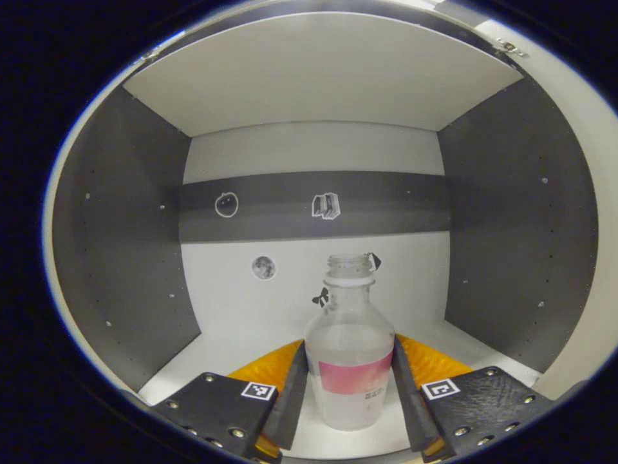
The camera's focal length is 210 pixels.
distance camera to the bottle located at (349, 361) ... 11 centimeters.
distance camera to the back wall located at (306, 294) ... 32 centimeters.
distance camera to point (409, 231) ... 32 centimeters.
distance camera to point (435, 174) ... 33 centimeters.
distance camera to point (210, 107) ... 25 centimeters.
